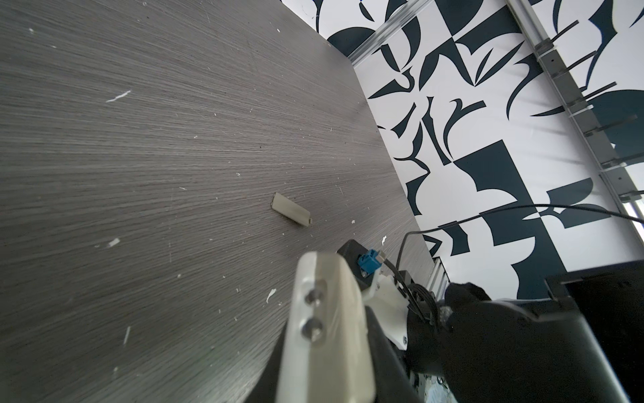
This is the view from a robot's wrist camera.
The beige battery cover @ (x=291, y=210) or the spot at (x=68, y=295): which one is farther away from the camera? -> The beige battery cover @ (x=291, y=210)
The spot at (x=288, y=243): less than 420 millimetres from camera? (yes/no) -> Yes
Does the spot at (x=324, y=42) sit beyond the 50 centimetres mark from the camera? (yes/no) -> Yes
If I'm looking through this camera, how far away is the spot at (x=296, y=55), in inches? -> 18.9 inches
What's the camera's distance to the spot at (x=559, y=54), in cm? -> 54.6 centimetres
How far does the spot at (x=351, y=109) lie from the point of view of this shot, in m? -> 0.623 metres
